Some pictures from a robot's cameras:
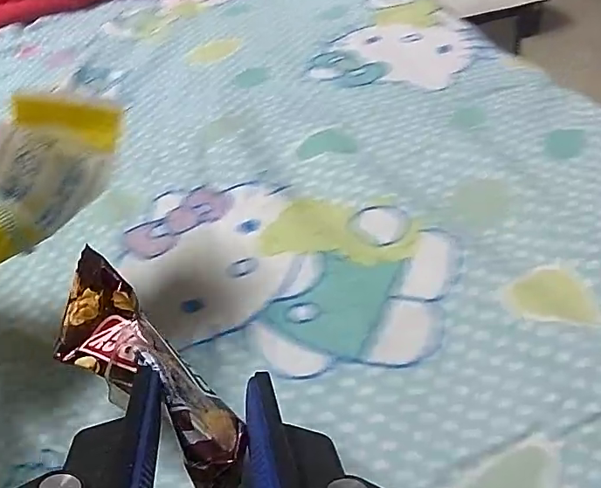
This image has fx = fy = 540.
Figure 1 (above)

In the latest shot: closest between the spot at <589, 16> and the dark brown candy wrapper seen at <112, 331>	dark brown candy wrapper seen at <112, 331>
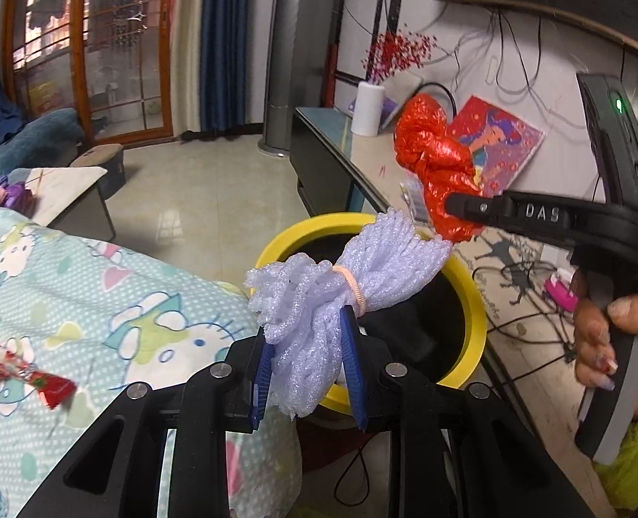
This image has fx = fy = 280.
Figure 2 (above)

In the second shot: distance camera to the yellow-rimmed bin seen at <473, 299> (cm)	30.1
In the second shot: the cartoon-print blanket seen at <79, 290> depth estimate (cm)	17.5
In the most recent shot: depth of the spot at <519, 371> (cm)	31.5
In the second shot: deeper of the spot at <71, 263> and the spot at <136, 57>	spot at <136, 57>
